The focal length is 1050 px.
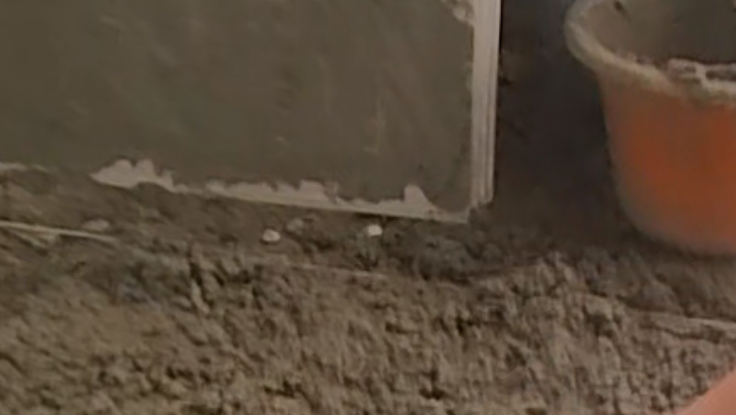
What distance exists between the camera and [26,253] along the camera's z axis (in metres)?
0.872

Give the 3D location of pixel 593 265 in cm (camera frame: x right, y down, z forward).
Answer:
(17.1, 4.4, 78.8)

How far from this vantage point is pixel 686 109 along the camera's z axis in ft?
2.235

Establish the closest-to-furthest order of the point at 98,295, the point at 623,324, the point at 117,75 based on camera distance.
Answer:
the point at 623,324
the point at 98,295
the point at 117,75

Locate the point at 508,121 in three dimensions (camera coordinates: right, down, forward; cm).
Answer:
(13.3, -8.1, 99.4)

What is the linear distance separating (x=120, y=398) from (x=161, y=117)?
32.4 cm

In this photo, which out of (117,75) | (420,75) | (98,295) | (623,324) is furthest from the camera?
(117,75)

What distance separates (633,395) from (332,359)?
19.1cm

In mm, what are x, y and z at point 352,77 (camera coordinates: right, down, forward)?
(-12, -104, 849)

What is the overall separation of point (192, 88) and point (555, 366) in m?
0.419

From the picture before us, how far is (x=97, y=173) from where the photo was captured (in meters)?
0.957

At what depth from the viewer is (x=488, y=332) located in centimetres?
67.8

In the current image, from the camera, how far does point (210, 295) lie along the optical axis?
29.17 inches

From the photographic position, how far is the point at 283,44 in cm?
85.3

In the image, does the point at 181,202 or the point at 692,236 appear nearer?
the point at 692,236

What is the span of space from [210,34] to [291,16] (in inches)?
3.17

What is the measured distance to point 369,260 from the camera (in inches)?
32.37

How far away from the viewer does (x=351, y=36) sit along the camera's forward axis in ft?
2.703

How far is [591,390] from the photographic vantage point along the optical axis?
0.620 meters

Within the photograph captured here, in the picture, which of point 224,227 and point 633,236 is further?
point 224,227

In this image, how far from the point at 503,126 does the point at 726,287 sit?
0.287 m

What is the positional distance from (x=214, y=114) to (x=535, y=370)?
39.0 centimetres

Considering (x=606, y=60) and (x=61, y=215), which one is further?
(x=61, y=215)
